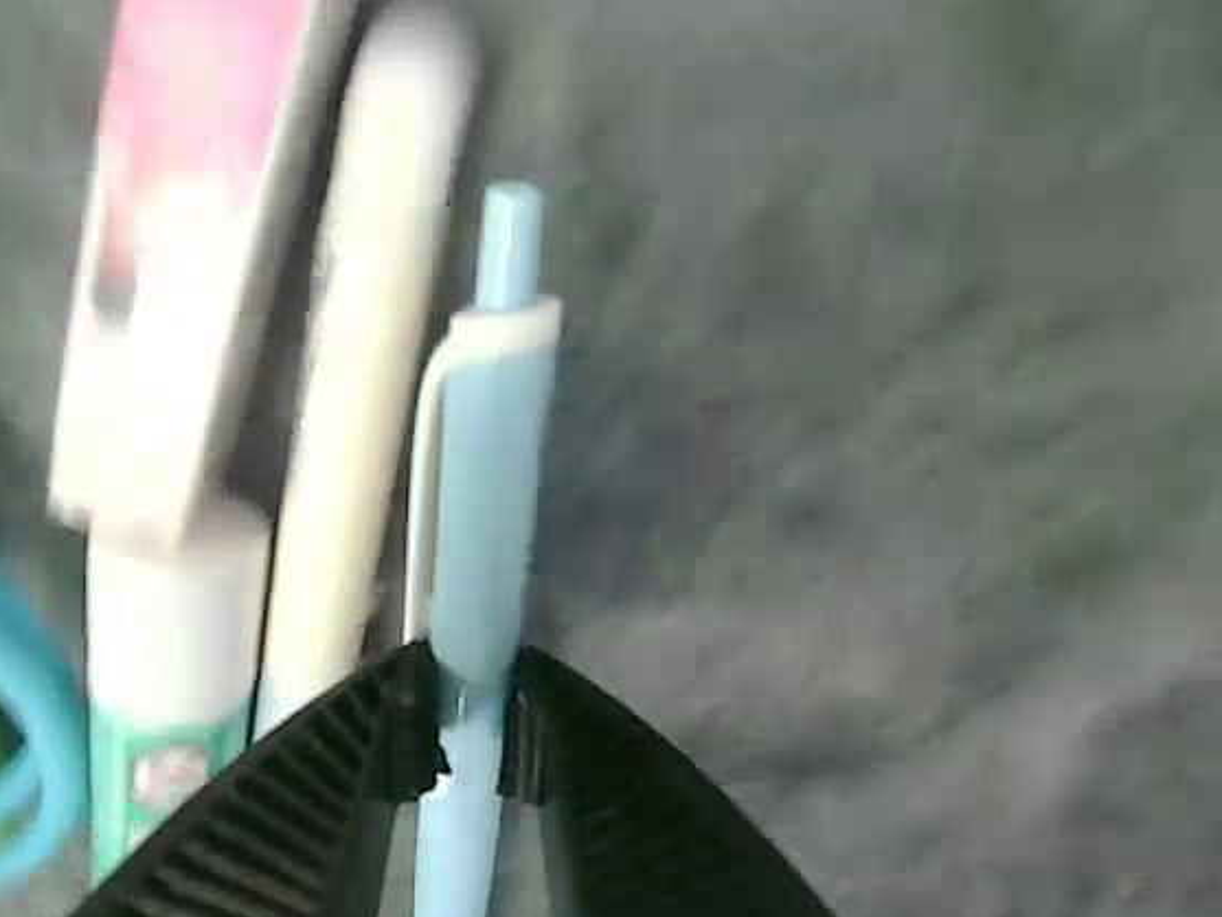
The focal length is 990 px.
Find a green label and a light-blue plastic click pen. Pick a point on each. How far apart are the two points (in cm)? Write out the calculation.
Green label: at (170, 782), depth ≈ 12.7 cm
Light-blue plastic click pen: at (479, 501), depth ≈ 11.2 cm
Offset in the image plane ≈ 5.4 cm
Depth offset = 12.7 − 11.2 = 1.5 cm
Total distance = √(offset in the image plane² + depth offset²) = √(5.4² + 1.5²) = 5.6 cm
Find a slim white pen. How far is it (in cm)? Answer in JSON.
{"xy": [356, 391], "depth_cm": 11.2}
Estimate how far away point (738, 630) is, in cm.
13.2
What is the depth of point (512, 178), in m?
0.11
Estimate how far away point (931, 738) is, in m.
0.14
